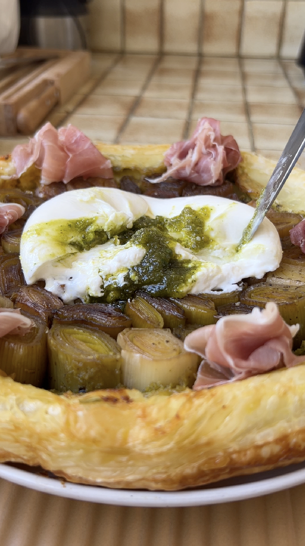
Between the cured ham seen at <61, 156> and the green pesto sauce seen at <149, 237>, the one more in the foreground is the green pesto sauce.
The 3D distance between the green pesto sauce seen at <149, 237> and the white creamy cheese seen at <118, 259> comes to 0.02 m.
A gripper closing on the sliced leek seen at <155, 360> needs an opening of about 0.03 m.
